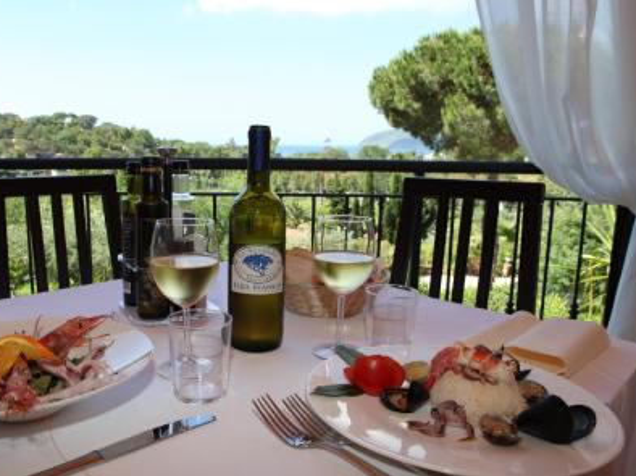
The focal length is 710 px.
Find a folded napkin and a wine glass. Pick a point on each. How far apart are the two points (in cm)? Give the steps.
Folded napkin: pixel (546, 341), depth ≈ 83.9 cm
Wine glass: pixel (184, 265), depth ≈ 77.1 cm
Offset in the image plane ≈ 43.2 cm
Depth offset = 83.9 - 77.1 = 6.8 cm
Straight-line distance = √(offset in the image plane² + depth offset²) = √(43.2² + 6.8²) = 43.7 cm
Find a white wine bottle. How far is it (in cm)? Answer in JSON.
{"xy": [257, 255], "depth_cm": 77.7}
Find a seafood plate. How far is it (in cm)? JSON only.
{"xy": [485, 426], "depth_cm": 60.7}
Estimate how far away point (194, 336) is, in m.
0.76
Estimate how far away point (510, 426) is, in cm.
60.4
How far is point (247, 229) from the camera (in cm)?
82.6
